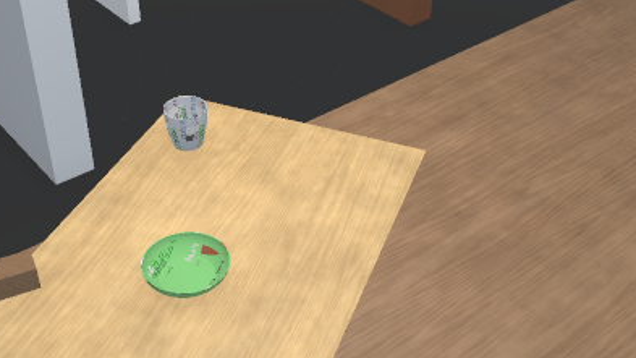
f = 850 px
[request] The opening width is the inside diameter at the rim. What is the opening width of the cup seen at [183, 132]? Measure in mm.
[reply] 54 mm
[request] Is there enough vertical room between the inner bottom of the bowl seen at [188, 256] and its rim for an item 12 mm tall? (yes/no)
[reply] Yes
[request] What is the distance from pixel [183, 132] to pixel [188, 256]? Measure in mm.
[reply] 205 mm
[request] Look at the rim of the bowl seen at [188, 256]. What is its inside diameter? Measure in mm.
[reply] 94 mm
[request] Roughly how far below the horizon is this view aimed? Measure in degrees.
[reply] 38 degrees
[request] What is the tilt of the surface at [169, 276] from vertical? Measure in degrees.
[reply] 90 degrees
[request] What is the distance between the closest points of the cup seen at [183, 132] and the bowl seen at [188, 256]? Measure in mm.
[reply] 183 mm
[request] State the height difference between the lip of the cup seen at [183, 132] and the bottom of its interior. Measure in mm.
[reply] 49 mm
